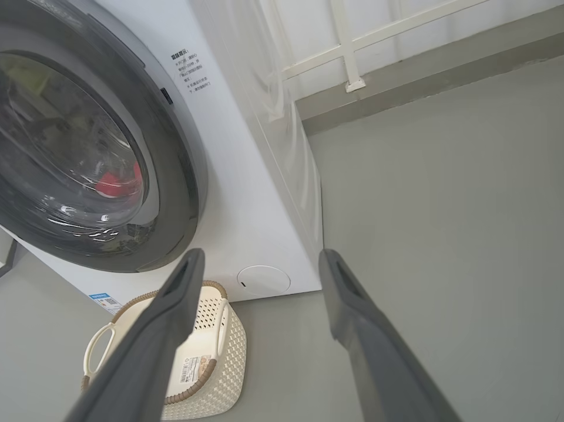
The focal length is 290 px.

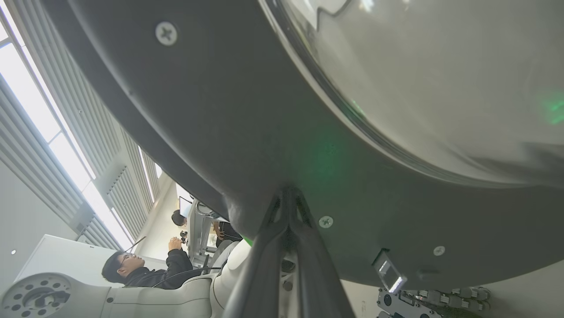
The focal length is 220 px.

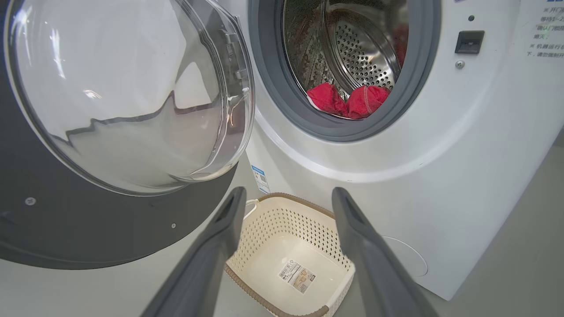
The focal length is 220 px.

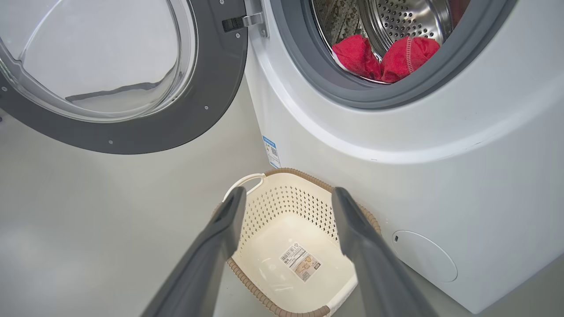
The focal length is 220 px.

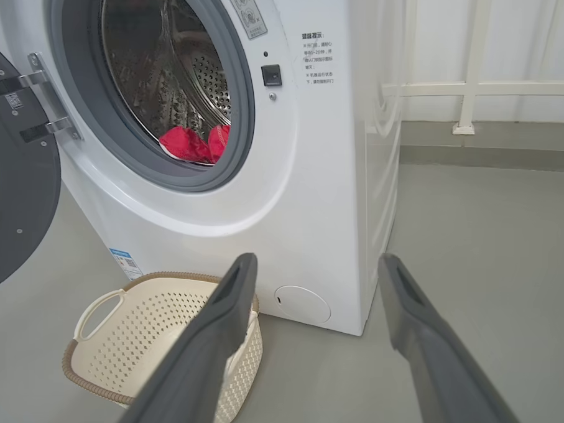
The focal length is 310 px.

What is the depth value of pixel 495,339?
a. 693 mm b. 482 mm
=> b
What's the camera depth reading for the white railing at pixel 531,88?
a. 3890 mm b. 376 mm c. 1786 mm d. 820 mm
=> d
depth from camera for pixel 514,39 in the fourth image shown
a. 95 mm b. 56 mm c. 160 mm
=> c
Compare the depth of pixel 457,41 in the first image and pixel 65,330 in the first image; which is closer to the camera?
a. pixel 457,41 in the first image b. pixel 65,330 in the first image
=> b
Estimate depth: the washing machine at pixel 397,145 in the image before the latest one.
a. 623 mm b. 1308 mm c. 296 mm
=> c
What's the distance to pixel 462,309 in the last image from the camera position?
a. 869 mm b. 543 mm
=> b
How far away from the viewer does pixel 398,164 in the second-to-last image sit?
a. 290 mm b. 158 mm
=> a
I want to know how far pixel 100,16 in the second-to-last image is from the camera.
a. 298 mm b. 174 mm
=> a
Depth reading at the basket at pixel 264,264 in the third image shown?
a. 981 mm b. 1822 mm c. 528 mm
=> c
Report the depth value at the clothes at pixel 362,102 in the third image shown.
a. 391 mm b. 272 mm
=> a
